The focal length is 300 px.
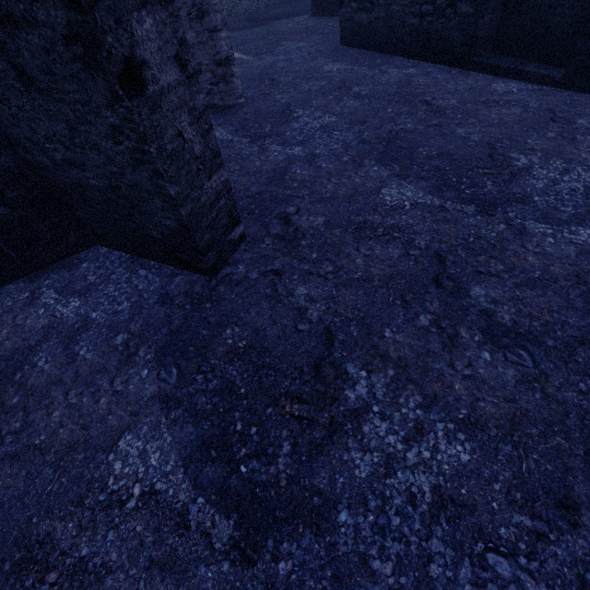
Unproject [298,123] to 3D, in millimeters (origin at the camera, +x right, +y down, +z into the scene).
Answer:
(51, -2713, 4680)

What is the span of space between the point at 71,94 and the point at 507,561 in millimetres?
3424

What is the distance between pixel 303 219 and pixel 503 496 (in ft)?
8.79

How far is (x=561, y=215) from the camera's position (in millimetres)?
2760

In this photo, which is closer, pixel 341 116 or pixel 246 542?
pixel 246 542

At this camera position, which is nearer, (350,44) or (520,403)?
(520,403)

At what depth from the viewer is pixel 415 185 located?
3314mm

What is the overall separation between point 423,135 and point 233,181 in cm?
263

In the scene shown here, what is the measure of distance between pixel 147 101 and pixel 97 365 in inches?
76.7

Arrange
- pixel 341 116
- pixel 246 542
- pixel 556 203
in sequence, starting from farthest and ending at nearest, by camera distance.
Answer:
pixel 341 116 → pixel 556 203 → pixel 246 542

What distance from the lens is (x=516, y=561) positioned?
4.61ft

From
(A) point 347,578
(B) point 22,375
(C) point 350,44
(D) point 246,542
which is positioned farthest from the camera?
(C) point 350,44

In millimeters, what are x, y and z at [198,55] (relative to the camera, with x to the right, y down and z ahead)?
(-1542, -3830, 4723)

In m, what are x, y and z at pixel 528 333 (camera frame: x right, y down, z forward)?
(1.66, 0.27, 2.09)

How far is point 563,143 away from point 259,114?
4318mm

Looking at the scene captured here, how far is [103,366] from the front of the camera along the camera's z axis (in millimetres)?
2354

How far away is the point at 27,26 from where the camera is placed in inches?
59.9

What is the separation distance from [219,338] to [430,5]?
22.1ft

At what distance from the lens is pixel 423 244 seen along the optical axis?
274 centimetres

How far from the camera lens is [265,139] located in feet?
14.7

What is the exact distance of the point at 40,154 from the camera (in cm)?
240

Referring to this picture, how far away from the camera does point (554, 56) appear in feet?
14.6
